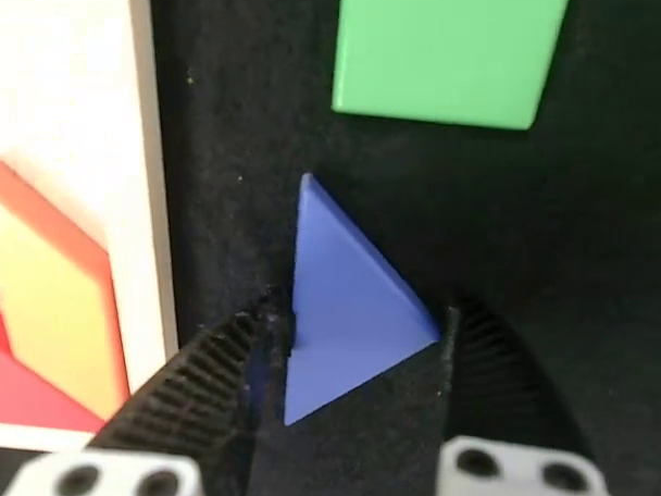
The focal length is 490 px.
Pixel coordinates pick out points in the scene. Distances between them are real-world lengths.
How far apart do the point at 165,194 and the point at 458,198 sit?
0.064 meters

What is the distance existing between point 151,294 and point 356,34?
7.5 centimetres

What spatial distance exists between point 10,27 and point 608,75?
4.35 inches

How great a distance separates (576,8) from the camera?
0.282 feet

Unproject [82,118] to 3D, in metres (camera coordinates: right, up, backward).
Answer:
(-0.050, 0.026, -0.099)

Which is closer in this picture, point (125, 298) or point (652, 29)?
point (652, 29)

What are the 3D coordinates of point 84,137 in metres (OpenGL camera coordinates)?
(-0.051, 0.023, -0.102)

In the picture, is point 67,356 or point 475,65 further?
point 67,356

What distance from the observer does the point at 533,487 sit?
7.4cm

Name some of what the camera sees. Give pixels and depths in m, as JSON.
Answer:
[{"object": "blue triangle", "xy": [336, 279], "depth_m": 0.114}]

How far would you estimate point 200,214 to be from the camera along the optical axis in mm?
110

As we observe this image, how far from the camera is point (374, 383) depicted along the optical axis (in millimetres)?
135

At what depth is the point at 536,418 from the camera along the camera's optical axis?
88 mm

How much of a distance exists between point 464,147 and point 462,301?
0.038m

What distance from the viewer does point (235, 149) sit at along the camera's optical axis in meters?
0.101

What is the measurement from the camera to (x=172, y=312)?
0.408ft

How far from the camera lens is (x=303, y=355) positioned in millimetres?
128

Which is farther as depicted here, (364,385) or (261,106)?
(364,385)
